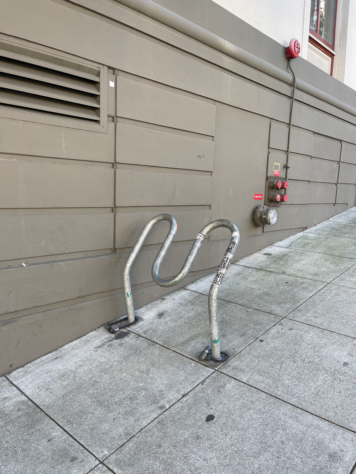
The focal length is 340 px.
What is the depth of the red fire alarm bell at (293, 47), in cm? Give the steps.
Edge pixels: (294, 38), (291, 59)
Real size ≈ 33.3 cm
Size in pixels = √((294 − 291)² + (59 − 38)²) = 21 px
Distance from the camera = focal length × real size ÷ size in pixels = 340 × 33.3 ÷ 21 = 539.1 cm
